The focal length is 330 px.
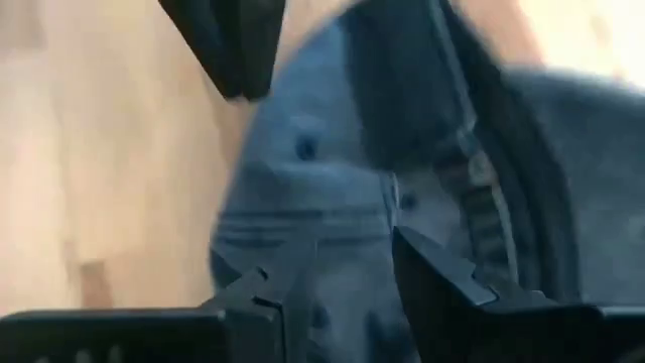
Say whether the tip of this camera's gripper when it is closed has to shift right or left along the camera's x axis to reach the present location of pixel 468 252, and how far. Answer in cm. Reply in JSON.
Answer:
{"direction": "right", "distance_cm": 5.5}

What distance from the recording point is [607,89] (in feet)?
0.552

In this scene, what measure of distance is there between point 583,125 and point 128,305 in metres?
0.240

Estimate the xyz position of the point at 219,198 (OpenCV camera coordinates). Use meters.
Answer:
(-0.054, 0.007, 0.162)

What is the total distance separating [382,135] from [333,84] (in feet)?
0.124

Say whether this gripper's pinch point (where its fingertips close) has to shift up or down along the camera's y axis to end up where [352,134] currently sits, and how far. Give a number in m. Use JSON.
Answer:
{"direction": "up", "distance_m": 0.044}

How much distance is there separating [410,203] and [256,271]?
0.104 meters

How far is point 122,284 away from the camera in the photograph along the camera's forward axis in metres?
0.155

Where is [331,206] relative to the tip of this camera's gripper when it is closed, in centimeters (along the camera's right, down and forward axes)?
(-0.9, -0.8, 4.7)

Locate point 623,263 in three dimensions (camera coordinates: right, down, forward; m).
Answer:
(0.138, 0.037, 0.151)

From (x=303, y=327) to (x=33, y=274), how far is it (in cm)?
15.4

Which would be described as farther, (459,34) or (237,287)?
(459,34)

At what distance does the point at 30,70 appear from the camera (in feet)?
0.582

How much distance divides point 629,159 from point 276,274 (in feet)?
0.615

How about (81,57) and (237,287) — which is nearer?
(237,287)

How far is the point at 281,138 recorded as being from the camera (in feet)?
0.537

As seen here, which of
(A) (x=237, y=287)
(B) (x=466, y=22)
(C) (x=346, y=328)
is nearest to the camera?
(A) (x=237, y=287)

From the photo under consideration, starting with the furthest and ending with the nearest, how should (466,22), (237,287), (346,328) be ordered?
(466,22) > (346,328) > (237,287)

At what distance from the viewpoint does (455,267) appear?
7.4cm

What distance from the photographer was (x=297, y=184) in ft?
0.517

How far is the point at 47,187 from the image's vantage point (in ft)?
0.538

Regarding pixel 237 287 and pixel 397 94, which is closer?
pixel 237 287

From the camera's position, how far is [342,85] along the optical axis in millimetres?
173

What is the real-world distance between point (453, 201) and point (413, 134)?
1.52 inches

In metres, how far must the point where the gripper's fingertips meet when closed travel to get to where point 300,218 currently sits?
0.052

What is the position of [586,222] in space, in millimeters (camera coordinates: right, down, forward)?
(124, 19, 156)

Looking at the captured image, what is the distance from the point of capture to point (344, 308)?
146 millimetres
